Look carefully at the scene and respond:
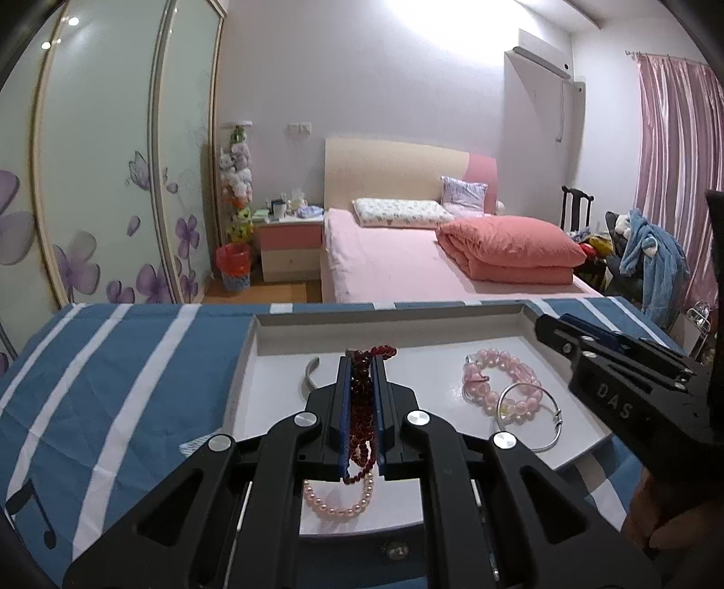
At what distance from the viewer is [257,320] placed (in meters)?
0.264

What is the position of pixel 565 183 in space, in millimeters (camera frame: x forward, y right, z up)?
(2280, 2243, 1212)

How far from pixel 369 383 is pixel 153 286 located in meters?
1.455

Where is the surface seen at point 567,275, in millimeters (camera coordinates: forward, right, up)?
(1157, 1070, 98)

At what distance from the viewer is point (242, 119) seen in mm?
1664

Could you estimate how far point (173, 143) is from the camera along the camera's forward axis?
112.9 centimetres

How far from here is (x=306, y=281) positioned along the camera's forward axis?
1996mm

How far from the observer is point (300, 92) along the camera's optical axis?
164.7 cm

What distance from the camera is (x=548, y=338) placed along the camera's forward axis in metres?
0.142

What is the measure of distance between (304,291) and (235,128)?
1300 millimetres

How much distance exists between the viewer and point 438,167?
6.593 ft

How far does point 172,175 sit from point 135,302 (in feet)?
2.429

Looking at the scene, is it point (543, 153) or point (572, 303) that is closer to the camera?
point (572, 303)

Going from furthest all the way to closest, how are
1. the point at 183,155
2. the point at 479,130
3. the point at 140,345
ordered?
the point at 479,130 → the point at 183,155 → the point at 140,345

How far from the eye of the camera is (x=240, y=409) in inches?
7.25

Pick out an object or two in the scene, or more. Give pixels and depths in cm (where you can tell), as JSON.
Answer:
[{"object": "white tray", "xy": [407, 317], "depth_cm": 29.2}, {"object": "pale pearl bracelet", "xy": [340, 501]}, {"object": "pink bead bracelet", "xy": [500, 381]}, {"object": "thin silver bangle", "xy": [530, 417]}, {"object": "nightstand", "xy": [290, 245], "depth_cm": 185.7}, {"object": "pink bed", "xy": [430, 258], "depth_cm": 134.8}]

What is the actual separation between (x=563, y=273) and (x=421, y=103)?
164.7cm

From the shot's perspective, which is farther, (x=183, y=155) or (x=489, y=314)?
(x=183, y=155)
